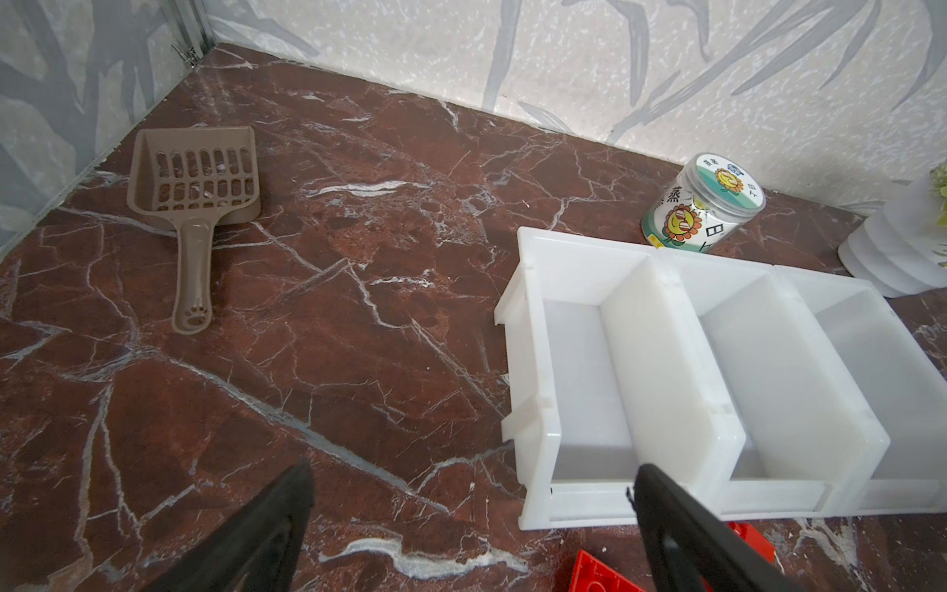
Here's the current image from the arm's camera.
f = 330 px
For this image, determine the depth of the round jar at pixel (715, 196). 328 mm
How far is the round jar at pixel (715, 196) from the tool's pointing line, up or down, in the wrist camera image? up: 21 mm
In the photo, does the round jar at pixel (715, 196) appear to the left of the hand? no
